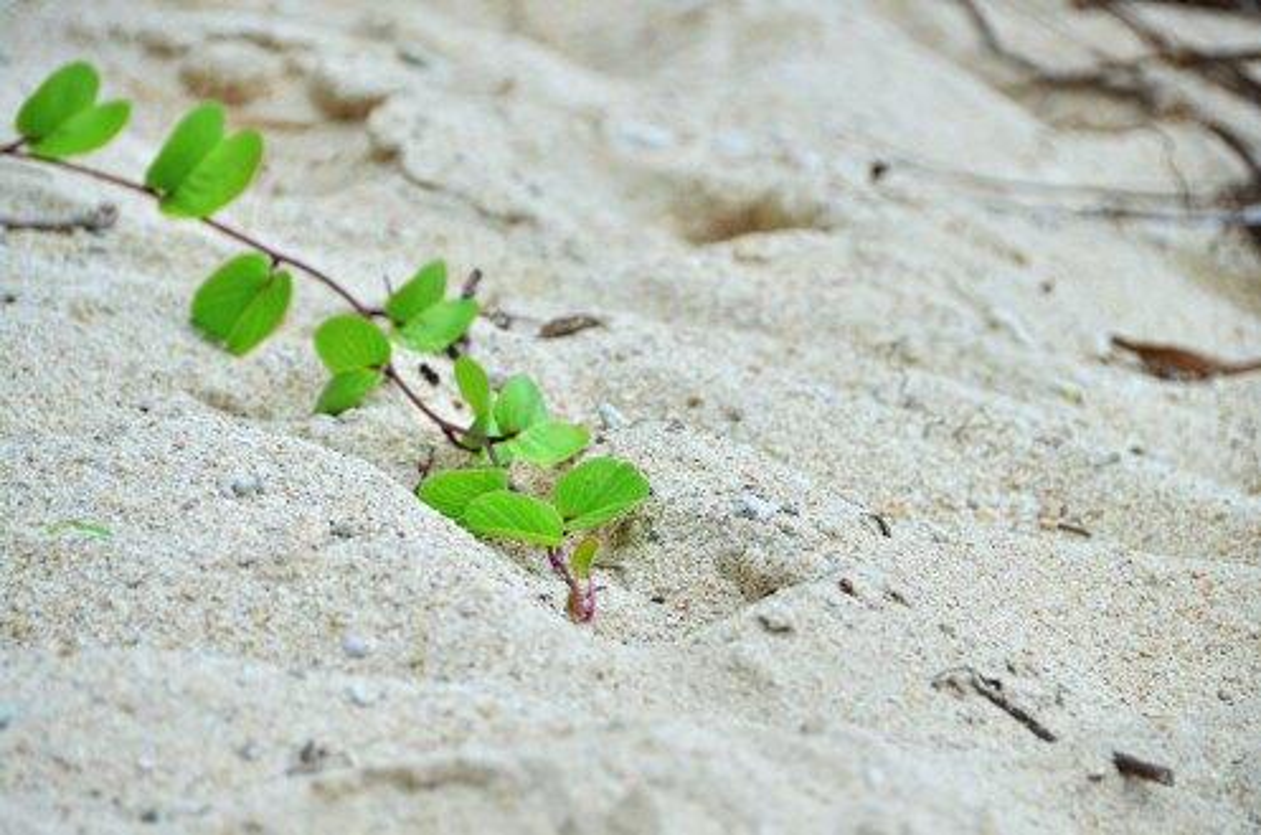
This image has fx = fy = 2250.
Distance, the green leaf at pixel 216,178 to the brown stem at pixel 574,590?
26.2 cm
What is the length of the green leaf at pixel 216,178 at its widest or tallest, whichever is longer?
5.0 cm
